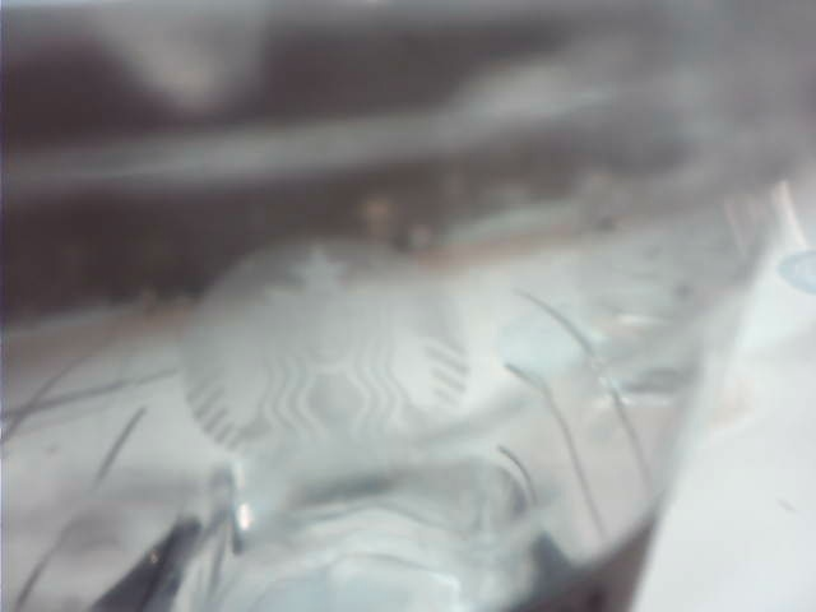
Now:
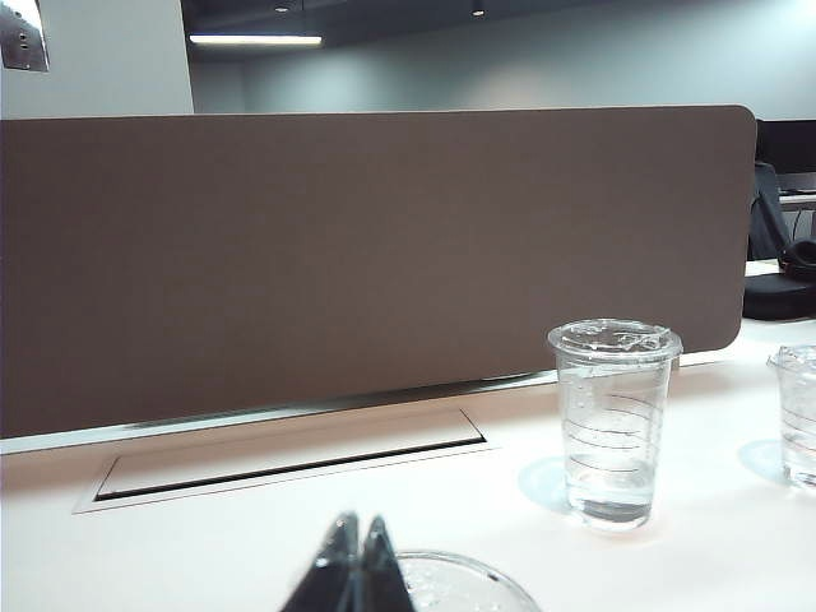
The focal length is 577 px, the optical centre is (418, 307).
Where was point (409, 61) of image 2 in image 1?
out of view
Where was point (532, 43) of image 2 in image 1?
out of view
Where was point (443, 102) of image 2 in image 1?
out of view
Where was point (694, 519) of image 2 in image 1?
[757, 374]
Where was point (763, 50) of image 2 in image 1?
out of view
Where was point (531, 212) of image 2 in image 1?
out of view
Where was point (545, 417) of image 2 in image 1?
[491, 260]
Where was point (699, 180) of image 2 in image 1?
out of view
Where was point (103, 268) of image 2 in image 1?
out of view
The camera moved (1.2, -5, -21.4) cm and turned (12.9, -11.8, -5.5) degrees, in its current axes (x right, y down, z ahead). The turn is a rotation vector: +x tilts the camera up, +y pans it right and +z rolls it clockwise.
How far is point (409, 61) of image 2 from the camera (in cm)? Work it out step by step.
Match in image 1: out of view, so can't triangulate
Depth ≈ 469.4 cm
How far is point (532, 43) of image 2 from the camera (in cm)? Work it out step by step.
Match in image 1: out of view, so can't triangulate
Depth ≈ 426.6 cm
